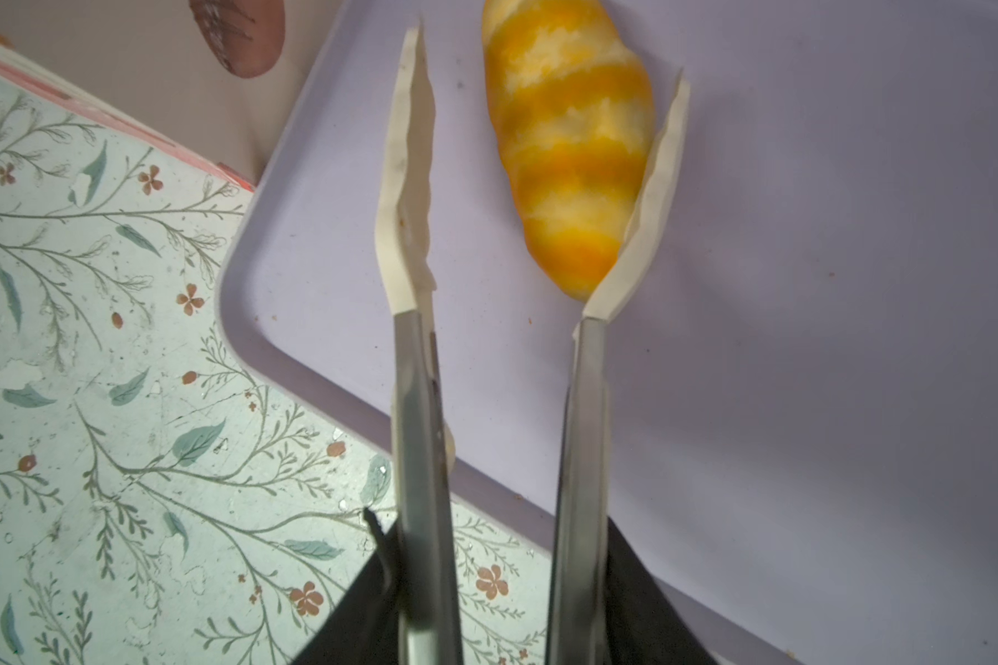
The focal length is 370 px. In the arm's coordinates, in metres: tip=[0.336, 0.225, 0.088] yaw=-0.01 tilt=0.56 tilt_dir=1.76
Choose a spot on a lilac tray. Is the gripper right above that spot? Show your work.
Lilac tray: at (784, 345)
Going straight down, the gripper lands at: (521, 460)
Offset right in the picture ≈ 0.110 m
Offset up in the picture ≈ 0.045 m
Picture right, in the arm's axes = (cos(yaw), sin(yaw)) = (cos(-0.01), sin(-0.01)) = (1.000, -0.010)
Picture up, in the arm's axes = (-sin(yaw), cos(yaw)) = (0.010, 1.000)
Move = offset right × picture right + offset up × picture up = 0.110 × (1.000, -0.010) + 0.045 × (0.010, 1.000) = (0.110, 0.044) m
Target = tip + move = (0.336, 0.225) + (0.110, 0.044) = (0.446, 0.269) m
Length of the move = √(0.110² + 0.044²) = 0.118 m
Lined up (within 0.02 m)? 0.118 ≥ 0.02, so no
